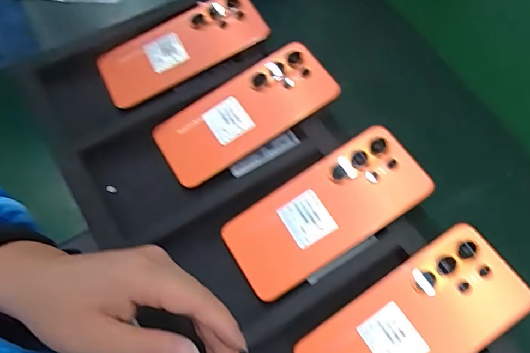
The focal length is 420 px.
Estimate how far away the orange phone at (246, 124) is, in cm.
39.8
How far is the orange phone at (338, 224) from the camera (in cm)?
35.2
